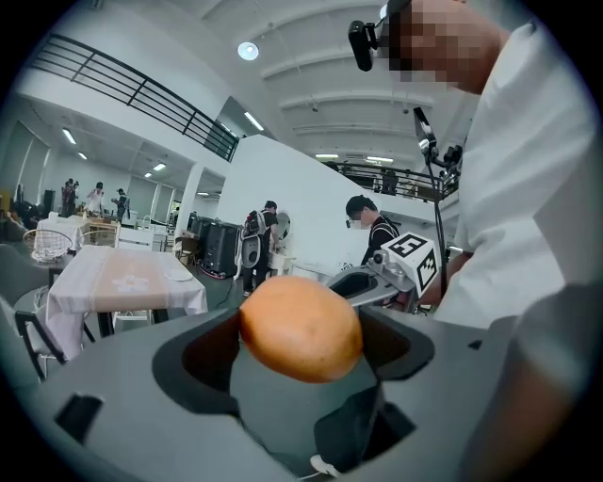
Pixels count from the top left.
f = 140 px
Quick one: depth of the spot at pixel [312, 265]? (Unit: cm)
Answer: 216.6 centimetres
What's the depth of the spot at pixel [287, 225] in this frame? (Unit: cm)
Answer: 275.0 centimetres
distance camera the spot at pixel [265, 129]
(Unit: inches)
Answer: 179.8 inches
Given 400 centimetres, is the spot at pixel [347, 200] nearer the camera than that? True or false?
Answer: true
